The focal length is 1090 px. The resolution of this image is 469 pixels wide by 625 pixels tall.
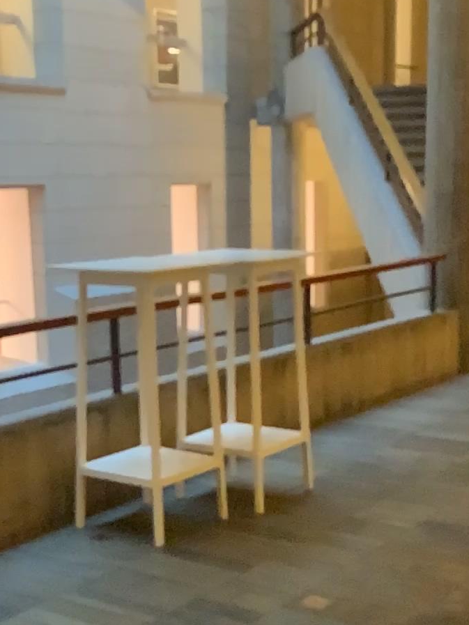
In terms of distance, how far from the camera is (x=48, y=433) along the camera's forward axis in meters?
4.77

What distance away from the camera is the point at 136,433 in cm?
475

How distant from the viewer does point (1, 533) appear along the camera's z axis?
4587 mm

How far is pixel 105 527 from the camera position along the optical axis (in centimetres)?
475

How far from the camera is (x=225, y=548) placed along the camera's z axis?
14.7ft
